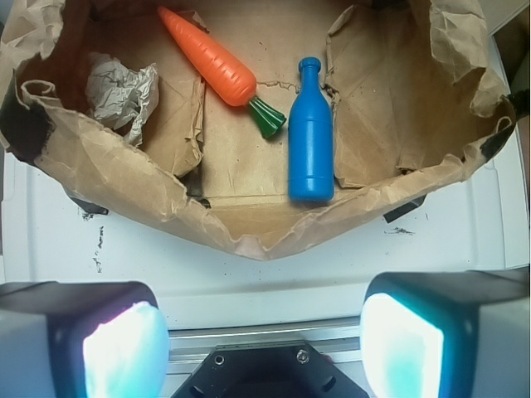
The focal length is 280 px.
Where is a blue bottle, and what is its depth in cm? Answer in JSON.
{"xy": [310, 137], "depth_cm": 19.1}
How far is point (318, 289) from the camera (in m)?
0.207
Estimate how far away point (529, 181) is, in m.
0.214
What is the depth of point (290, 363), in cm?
18.9
